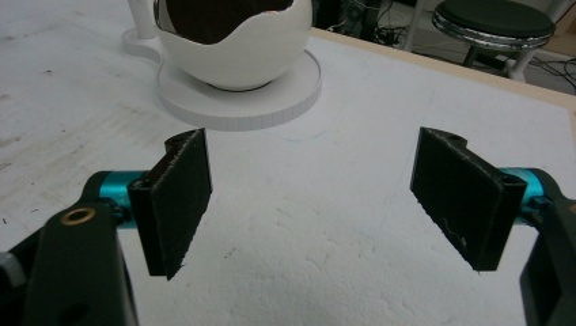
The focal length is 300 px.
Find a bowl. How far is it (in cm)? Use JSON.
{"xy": [237, 53], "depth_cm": 22.0}
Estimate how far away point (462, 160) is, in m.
0.09
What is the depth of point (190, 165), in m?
0.10
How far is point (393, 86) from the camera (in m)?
0.32
